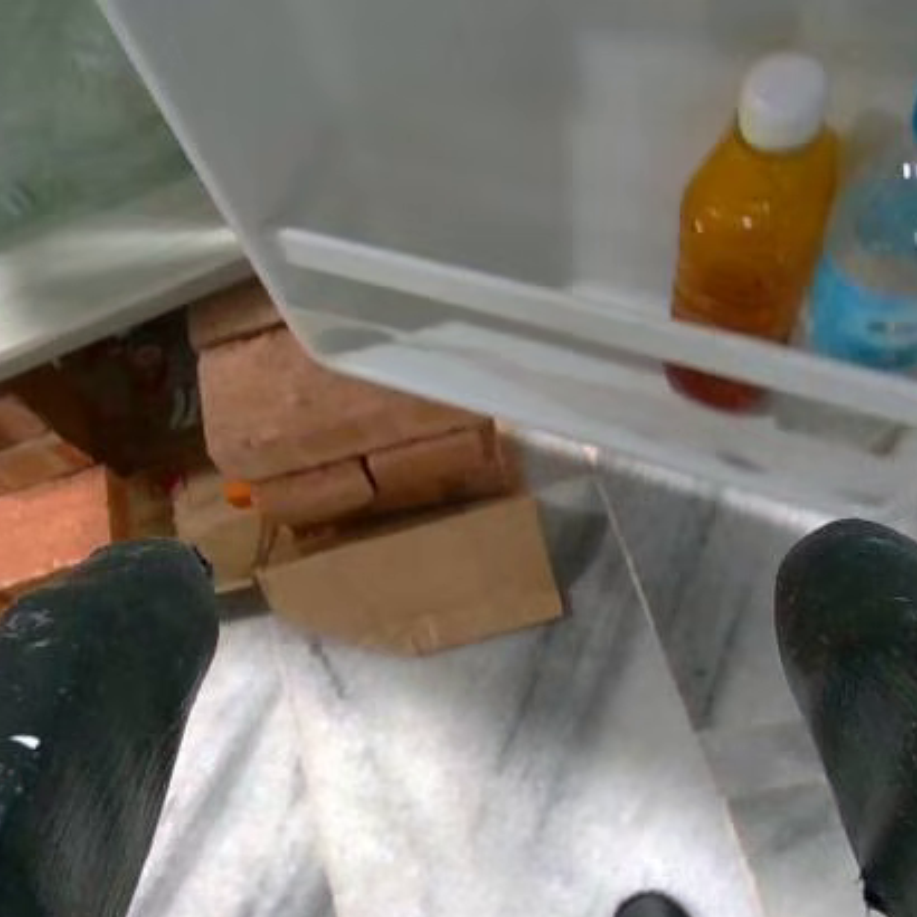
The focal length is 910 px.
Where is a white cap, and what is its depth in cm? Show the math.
Location: (783, 88)
Edges: (739, 101), (824, 101)
Apparent size = 824 - 739 = 85 px
True size ~ 2.8 cm
Distance = focal length * true size / apparent size = 910 * 2.8 / 85 = 30.0 cm
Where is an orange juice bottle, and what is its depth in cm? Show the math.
Location: (759, 195)
Edges: (693, 174), (827, 209)
Apparent size = sqrt((827 - 693)**2 + (209 - 174)**2) = 138 px
True size ~ 5.3 cm
Distance = focal length * true size / apparent size = 910 * 5.3 / 138 = 34.9 cm
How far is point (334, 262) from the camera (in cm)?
45.4
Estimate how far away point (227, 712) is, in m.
0.778
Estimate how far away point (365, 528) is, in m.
0.765
